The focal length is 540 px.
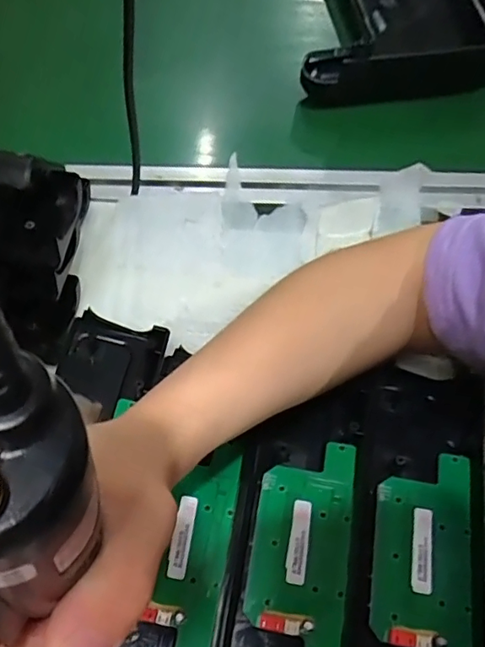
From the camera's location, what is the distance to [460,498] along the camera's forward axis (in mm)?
321

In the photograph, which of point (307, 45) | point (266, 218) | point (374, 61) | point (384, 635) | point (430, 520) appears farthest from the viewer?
point (307, 45)

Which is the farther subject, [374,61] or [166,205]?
[374,61]

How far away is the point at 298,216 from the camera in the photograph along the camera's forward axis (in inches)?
18.00

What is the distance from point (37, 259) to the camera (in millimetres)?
370

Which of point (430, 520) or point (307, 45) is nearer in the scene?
point (430, 520)

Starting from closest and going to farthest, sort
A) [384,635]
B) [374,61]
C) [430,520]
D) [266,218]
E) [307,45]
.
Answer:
[384,635] < [430,520] < [266,218] < [374,61] < [307,45]

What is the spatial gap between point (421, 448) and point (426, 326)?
0.078 m

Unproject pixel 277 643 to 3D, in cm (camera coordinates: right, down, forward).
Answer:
(1.9, 17.6, 27.0)

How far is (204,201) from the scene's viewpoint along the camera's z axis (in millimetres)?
460

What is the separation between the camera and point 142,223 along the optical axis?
1.449ft

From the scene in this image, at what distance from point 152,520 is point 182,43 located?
100.3 cm

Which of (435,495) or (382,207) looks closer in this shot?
(435,495)

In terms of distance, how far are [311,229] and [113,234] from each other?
0.507ft

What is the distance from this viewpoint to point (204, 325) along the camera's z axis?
39.8 centimetres

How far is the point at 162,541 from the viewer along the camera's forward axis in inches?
5.39

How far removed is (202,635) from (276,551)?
63mm

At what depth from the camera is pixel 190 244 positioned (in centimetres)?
43.3

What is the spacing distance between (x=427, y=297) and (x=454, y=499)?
0.394ft

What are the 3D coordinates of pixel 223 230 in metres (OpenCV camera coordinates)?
(-0.018, -0.067, 0.445)

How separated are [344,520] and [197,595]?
0.317ft

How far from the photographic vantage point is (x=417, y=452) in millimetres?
343

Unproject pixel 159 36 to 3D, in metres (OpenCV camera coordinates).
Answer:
(-0.148, -0.462, 1.010)
